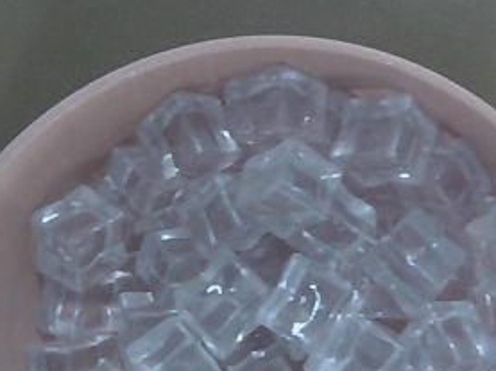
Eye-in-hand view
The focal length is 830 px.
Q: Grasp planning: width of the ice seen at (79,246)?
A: Around 31 mm
